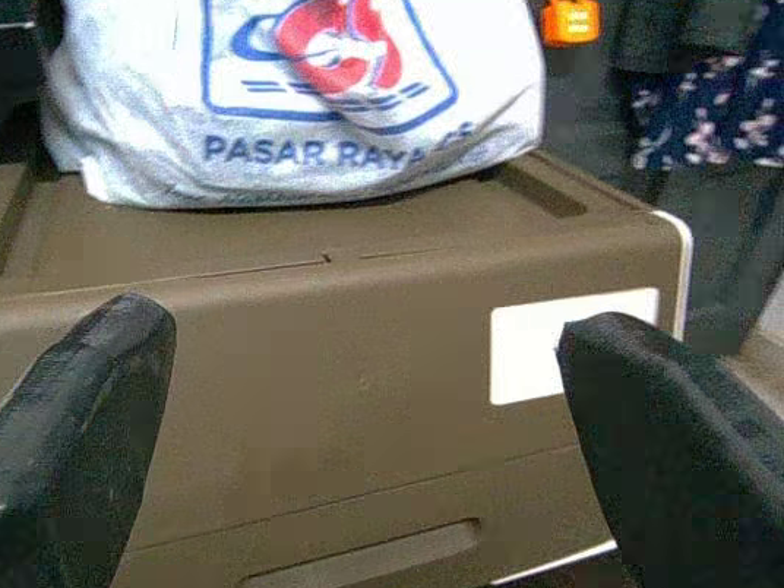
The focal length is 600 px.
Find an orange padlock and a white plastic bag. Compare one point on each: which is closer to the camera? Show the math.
Orange padlock: at (569, 21), depth ~ 72.5 cm
White plastic bag: at (221, 81), depth ~ 32.6 cm
Compare the depths: 32.6 < 72.5
Closer to the camera: white plastic bag
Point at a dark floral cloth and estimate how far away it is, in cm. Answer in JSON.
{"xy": [713, 113], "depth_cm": 84.1}
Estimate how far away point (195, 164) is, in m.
0.338
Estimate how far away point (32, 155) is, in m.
0.402
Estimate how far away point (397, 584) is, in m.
0.319
